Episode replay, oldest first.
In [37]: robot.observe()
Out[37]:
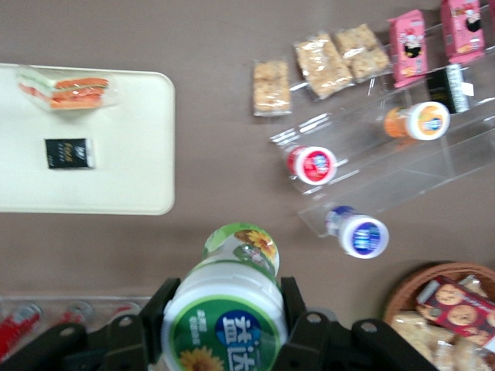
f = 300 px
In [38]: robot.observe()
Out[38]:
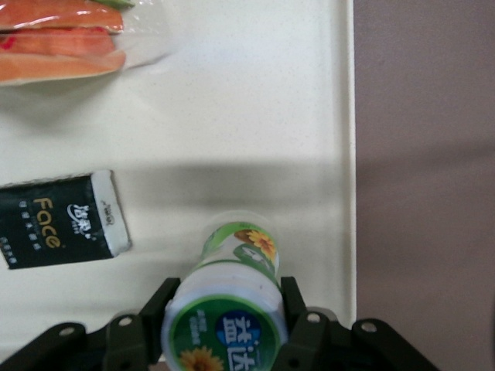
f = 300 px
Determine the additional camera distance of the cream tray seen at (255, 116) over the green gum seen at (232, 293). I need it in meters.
0.067
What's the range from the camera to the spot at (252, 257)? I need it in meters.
0.145
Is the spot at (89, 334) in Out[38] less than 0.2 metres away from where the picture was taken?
yes
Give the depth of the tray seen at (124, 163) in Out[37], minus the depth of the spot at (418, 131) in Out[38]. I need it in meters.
0.385
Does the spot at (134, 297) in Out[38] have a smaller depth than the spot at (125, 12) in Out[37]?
yes
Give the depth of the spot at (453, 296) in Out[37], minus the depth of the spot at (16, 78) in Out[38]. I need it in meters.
0.439
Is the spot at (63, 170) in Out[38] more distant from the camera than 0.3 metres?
no
